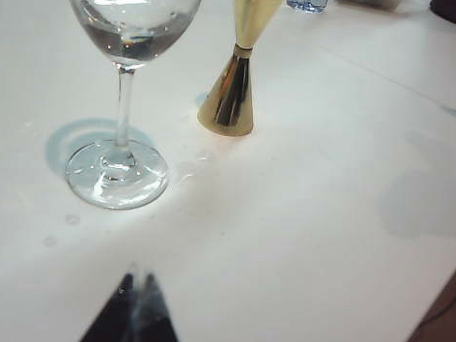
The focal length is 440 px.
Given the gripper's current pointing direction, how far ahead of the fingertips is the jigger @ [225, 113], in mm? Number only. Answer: 268
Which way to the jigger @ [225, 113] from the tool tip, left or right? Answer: right
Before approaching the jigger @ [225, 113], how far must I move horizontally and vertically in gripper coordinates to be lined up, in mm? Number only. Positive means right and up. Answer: [45, -103]
